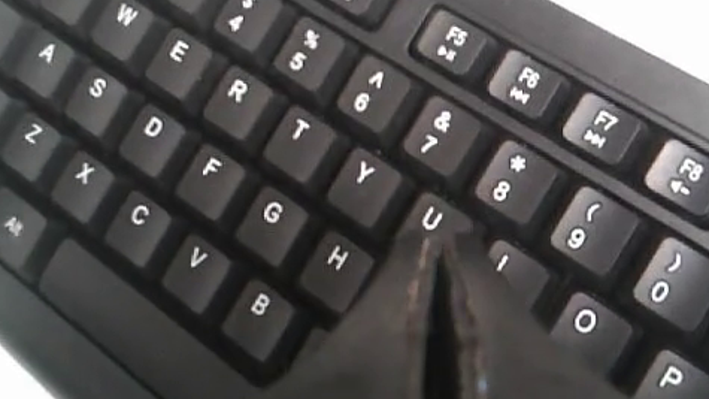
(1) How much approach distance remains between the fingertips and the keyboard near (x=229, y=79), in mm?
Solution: 70
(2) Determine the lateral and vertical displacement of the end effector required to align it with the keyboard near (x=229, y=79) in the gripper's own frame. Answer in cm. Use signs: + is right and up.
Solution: [-4.9, 2.1]
